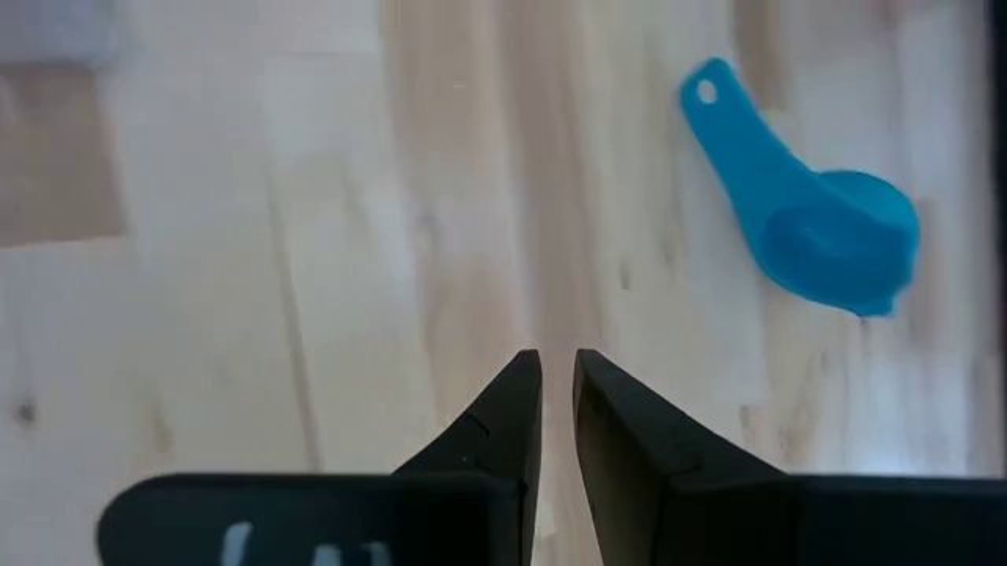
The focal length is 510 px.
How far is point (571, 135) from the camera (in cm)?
22.0
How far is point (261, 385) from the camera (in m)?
0.175
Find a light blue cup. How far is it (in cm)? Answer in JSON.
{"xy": [818, 219], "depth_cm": 22.4}
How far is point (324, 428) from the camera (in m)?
0.183
